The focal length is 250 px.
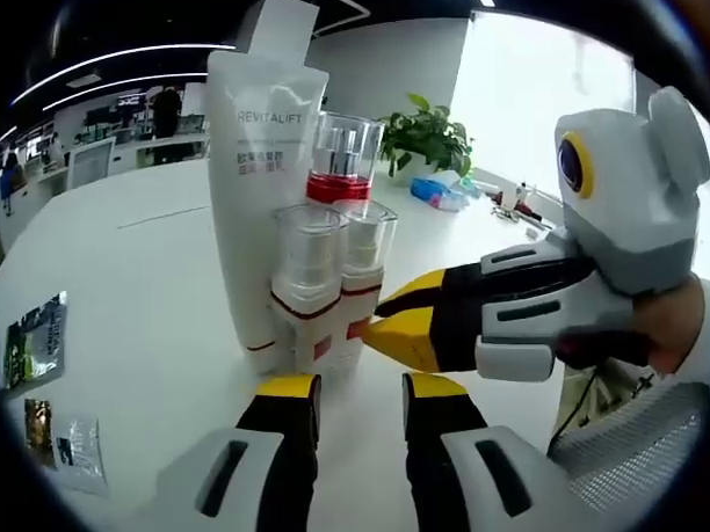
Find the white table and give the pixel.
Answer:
(138, 263)

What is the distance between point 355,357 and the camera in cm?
16.6

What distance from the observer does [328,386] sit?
163mm

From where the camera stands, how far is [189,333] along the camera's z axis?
16.9 cm

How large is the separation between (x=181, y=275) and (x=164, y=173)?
0.601 m

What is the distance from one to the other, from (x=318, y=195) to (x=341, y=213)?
2.3cm

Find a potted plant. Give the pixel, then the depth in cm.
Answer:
(428,136), 70.9 cm

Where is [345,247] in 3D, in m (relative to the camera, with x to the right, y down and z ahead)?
(-0.004, -0.008, 0.112)

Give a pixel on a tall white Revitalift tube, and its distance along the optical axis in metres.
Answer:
[263, 182], 0.095 metres

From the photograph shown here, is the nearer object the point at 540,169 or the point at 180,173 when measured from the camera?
the point at 180,173

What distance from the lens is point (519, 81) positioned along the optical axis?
137.8 centimetres

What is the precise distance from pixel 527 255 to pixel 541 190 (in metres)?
2.270

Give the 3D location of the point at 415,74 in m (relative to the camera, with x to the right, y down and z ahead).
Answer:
(0.637, -2.060, 1.999)

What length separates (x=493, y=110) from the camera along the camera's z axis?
1.669 metres

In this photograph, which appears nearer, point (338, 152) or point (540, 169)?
point (338, 152)

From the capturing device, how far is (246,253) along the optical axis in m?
0.104

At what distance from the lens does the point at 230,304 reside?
4.89 inches

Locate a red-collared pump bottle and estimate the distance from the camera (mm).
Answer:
[339, 159], 124 mm

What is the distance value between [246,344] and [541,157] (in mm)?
2413

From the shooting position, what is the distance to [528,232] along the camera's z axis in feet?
2.309

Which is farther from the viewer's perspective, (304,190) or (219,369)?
(219,369)
